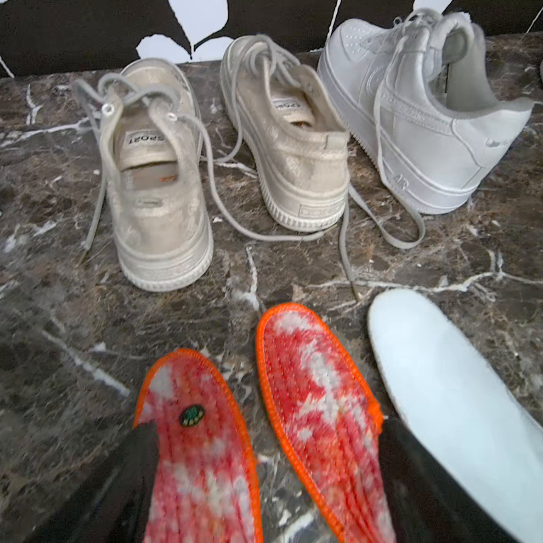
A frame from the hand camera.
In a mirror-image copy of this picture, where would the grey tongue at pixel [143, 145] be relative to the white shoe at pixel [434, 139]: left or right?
right
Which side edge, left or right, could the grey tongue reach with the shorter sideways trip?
left
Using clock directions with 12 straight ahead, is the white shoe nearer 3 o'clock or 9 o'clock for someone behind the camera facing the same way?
3 o'clock
